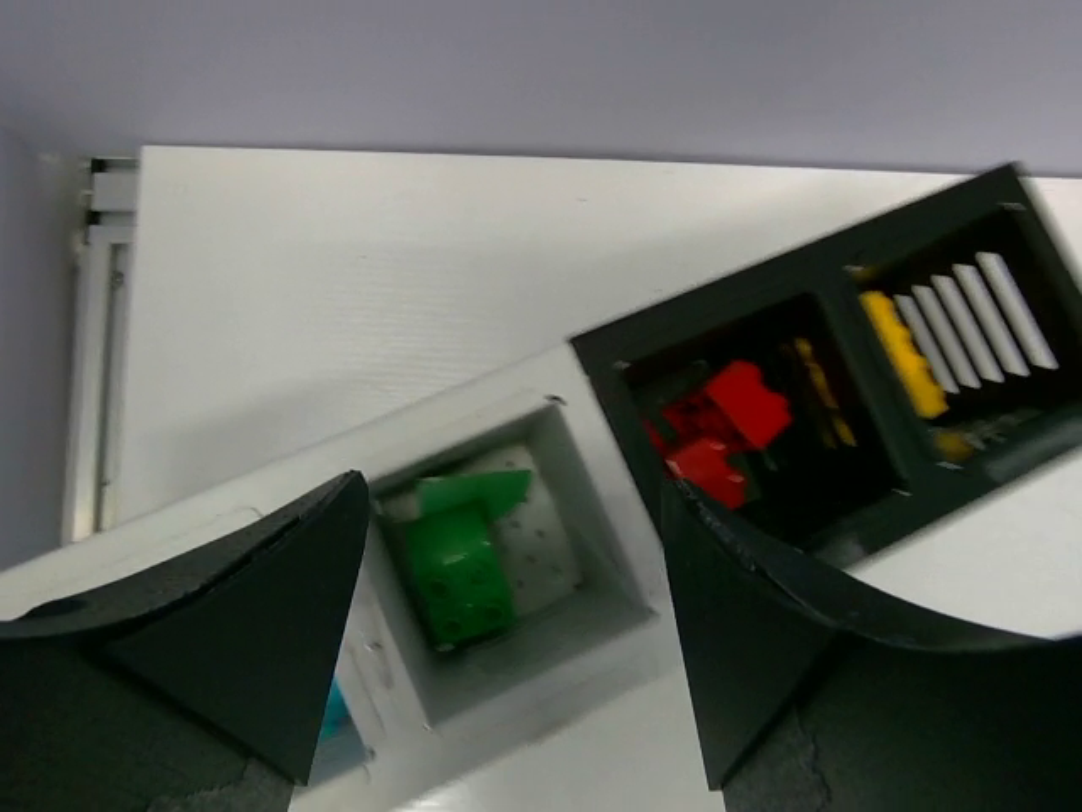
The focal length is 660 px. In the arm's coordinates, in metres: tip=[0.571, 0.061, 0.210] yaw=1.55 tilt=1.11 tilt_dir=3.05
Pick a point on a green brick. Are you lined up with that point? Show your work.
Green brick: at (452, 567)
Going straight down, the gripper lands at: (484, 519)
Offset right in the image ≈ -0.013 m
Offset up in the image ≈ -0.018 m
Image right, in the arm's axes = (cos(yaw), sin(yaw)) = (cos(1.55), sin(1.55)) = (0.021, 1.000)
Image up, in the arm's axes = (-sin(yaw), cos(yaw)) = (-1.000, 0.021)
Move = offset right × image right + offset up × image up = -0.013 × (0.021, 1.000) + (-0.018) × (-1.000, 0.021) = (0.018, -0.013) m
Target = tip + move = (0.571, 0.061) + (0.018, -0.013) = (0.589, 0.048) m
Length of the move = √(0.018² + (-0.013)²) = 0.022 m
Lined up (within 0.02 m)? 0.022 ≥ 0.02, so no
